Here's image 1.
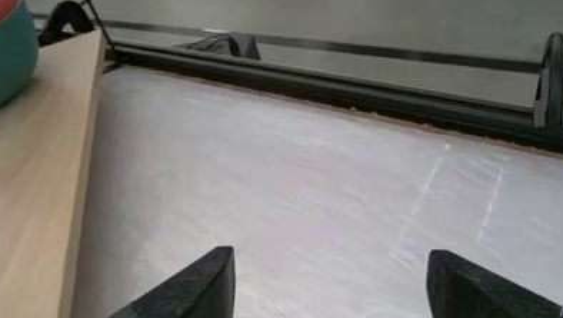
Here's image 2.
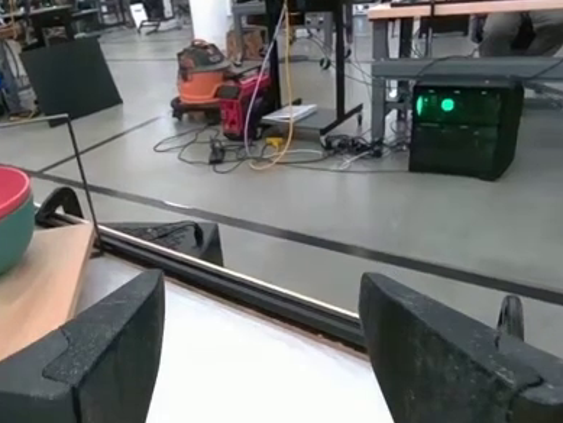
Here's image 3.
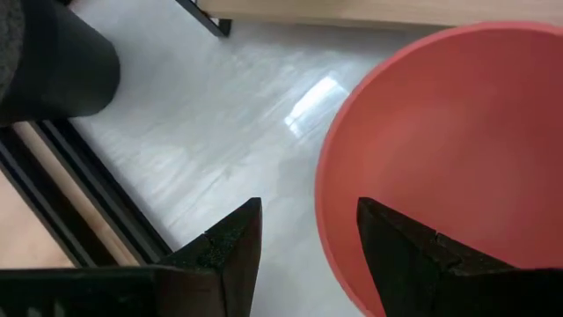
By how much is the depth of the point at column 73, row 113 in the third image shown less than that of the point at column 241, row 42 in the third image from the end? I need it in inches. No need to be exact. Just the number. 36
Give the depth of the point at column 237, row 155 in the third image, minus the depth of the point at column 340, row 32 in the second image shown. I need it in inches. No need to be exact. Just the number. -113
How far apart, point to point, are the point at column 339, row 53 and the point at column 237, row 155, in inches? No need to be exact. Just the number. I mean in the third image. 5
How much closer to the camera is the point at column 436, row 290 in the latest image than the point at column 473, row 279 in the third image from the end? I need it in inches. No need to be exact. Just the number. 1
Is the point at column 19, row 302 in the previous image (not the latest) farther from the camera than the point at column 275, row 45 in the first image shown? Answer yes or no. No.
